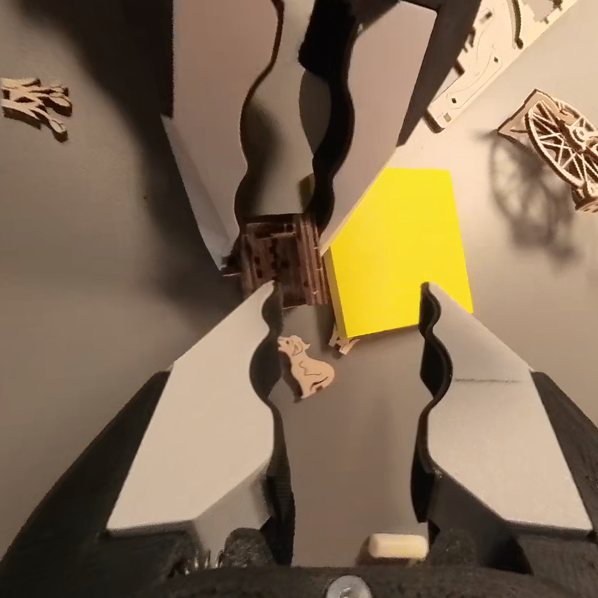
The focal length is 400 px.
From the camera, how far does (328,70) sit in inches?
5.25

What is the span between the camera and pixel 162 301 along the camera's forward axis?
0.165 metres

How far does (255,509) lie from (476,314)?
180 millimetres

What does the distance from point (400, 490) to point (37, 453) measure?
0.148m

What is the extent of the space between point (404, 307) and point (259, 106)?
0.112 metres

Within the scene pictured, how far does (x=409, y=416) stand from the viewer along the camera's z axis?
192 mm

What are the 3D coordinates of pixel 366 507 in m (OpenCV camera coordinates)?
(0.034, 0.098, 0.179)

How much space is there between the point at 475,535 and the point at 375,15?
0.423 ft

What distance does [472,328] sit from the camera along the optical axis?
0.102 metres

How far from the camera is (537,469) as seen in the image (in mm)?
63

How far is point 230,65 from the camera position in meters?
0.113

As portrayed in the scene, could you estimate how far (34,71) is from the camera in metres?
0.163

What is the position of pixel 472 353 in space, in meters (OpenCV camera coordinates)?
(0.043, 0.013, 0.093)

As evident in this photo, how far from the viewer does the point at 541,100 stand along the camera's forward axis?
0.209 metres

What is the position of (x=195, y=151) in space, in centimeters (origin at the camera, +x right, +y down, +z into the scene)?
(-2.8, -4.2, 12.6)

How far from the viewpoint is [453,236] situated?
0.668 ft
